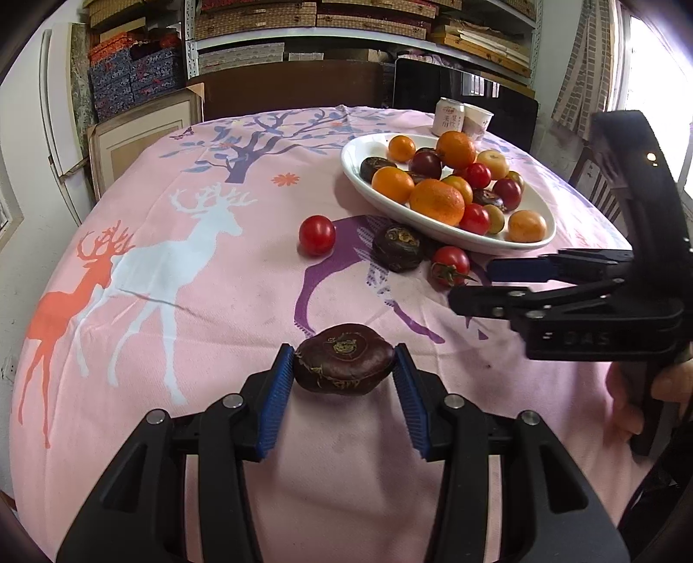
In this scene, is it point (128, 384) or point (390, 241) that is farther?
point (390, 241)

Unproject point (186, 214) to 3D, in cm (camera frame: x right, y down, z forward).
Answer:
(-15.6, -7.1, 22.6)

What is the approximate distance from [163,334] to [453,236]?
0.212 m

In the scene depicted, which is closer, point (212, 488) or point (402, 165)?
point (212, 488)

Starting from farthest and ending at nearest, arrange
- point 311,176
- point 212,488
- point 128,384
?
point 311,176 → point 128,384 → point 212,488

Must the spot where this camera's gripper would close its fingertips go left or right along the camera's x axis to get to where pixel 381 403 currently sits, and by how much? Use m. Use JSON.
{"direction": "right", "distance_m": 0.021}

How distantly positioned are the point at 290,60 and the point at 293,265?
123.7 cm

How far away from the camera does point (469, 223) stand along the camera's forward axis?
0.210 metres

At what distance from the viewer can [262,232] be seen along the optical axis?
0.217 metres

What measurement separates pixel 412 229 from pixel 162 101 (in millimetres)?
1280

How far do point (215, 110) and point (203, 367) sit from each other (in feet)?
4.058

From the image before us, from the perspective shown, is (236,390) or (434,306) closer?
(236,390)

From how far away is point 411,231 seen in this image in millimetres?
199

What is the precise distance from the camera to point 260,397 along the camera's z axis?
0.269ft

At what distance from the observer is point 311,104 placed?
3.312 ft

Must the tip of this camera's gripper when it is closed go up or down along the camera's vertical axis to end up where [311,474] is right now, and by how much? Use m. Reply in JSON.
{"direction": "down", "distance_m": 0.053}

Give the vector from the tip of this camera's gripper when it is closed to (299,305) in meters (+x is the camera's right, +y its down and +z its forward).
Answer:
(-0.028, -0.022, 0.041)

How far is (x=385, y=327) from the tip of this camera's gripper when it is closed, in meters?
0.044

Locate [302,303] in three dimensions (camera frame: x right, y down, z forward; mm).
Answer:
(-26, 12, 173)

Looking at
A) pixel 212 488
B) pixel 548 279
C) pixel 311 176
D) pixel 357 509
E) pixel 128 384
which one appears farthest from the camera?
pixel 311 176

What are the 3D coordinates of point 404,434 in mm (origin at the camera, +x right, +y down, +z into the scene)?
(31, 75, 117)

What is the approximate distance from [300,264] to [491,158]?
26.3cm

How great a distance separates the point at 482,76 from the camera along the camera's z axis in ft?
3.114

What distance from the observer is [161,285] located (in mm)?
167

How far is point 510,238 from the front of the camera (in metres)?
0.226

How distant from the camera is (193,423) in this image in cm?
6.9

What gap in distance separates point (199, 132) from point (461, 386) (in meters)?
0.637
